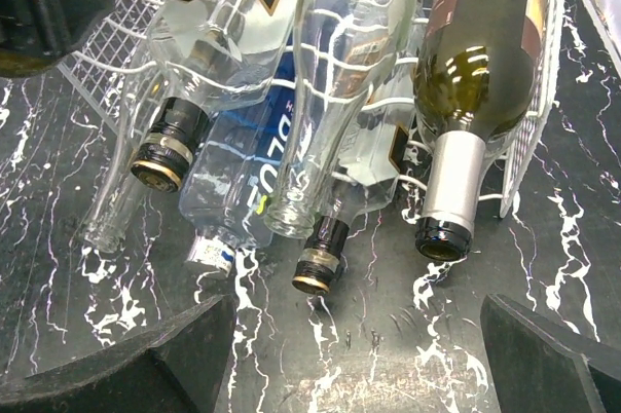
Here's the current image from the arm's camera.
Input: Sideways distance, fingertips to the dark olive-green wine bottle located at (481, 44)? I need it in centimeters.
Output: 7.2 cm to the right
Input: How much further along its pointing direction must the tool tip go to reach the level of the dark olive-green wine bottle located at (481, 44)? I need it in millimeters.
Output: 169 mm
